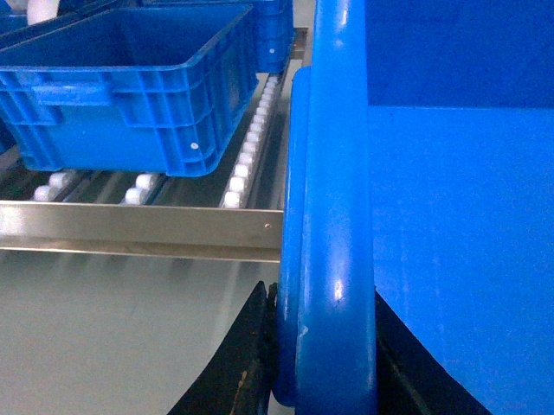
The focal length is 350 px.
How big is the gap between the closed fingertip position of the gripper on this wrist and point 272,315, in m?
0.022

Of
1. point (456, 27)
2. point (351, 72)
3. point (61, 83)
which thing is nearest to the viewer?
point (351, 72)

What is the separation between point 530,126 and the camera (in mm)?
282

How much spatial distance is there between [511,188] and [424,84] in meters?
0.104

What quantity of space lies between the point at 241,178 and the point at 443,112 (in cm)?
33.2

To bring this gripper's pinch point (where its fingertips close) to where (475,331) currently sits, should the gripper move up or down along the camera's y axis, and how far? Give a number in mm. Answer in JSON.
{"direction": "down", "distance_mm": 50}

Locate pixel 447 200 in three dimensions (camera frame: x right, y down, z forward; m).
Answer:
(0.119, -0.011, 0.258)

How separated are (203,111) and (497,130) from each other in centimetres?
36.4

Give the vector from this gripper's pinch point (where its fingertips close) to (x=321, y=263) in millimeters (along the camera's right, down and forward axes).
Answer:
(-1, -12, -24)

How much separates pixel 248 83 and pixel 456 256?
0.594 metres

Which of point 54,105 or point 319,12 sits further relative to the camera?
point 54,105

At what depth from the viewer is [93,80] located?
0.437 metres

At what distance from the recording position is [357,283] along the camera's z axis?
2.88 inches

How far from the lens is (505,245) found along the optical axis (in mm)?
240

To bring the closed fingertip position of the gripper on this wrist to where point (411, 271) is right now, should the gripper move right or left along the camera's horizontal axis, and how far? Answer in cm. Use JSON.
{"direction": "right", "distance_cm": 7.6}

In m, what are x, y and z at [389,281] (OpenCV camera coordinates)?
(0.068, 0.044, 0.232)

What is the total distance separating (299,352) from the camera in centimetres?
6.9

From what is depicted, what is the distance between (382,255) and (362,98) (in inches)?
6.52

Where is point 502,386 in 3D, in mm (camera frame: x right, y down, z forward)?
(125, 99, 200)

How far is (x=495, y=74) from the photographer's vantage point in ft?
0.862

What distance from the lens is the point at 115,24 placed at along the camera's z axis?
0.780 metres

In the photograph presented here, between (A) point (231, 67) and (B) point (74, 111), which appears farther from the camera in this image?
(A) point (231, 67)

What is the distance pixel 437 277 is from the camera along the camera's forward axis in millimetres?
231

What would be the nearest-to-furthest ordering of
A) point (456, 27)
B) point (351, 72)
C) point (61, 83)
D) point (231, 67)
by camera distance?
1. point (351, 72)
2. point (456, 27)
3. point (61, 83)
4. point (231, 67)

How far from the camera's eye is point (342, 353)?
6.7 centimetres

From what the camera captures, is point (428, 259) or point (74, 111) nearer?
point (428, 259)
